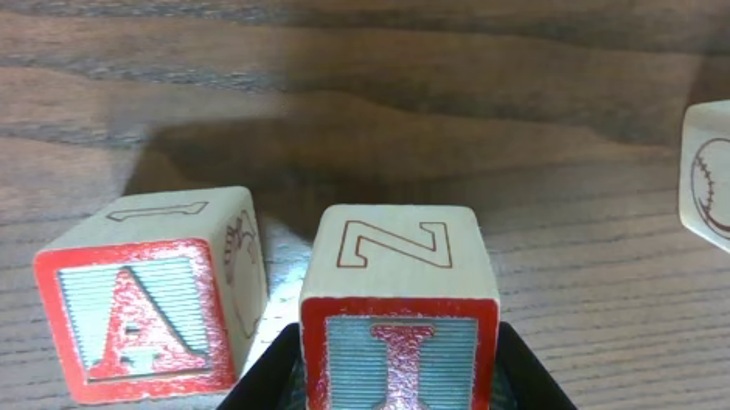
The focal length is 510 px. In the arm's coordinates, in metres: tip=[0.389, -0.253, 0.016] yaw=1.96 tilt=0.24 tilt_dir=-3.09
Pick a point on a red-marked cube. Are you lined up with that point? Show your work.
Red-marked cube: pixel (399, 294)
Where the gripper would land: (387, 350)
Error right in the picture ~ 0.001 m
Error up in the picture ~ 0.019 m
Picture right, in the arm's axes = (cos(yaw), sin(yaw)) = (cos(1.96), sin(1.96)) = (-0.379, 0.925)
Picture up, in the arm's axes = (-sin(yaw), cos(yaw)) = (-0.925, -0.379)
Move = error right * picture right + error up * picture up = 0.001 * (-0.379, 0.925) + 0.019 * (-0.925, -0.379) = (-0.018, -0.006) m
New position = tip + move = (0.389, -0.253) + (-0.018, -0.006) = (0.371, -0.259) m
Length of the move = sqrt((-0.018)**2 + (-0.006)**2) = 0.019 m
Lined up (within 0.02 m)? 0.019 < 0.02, so yes
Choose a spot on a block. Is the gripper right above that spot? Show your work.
Block: pixel (151, 280)
Where the gripper would land: (387, 350)
Error right in the picture ~ -0.039 m
Error up in the picture ~ 0.017 m
Picture right, in the arm's axes = (cos(yaw), sin(yaw)) = (cos(1.96), sin(1.96)) = (-0.379, 0.925)
Picture up, in the arm's axes = (-sin(yaw), cos(yaw)) = (-0.925, -0.379)
Move = error right * picture right + error up * picture up = -0.039 * (-0.379, 0.925) + 0.017 * (-0.925, -0.379) = (-0.001, -0.043) m
New position = tip + move = (0.389, -0.253) + (-0.001, -0.043) = (0.388, -0.296) m
Length of the move = sqrt((-0.001)**2 + (-0.043)**2) = 0.043 m
Lined up (within 0.02 m)? 0.043 >= 0.02, so no
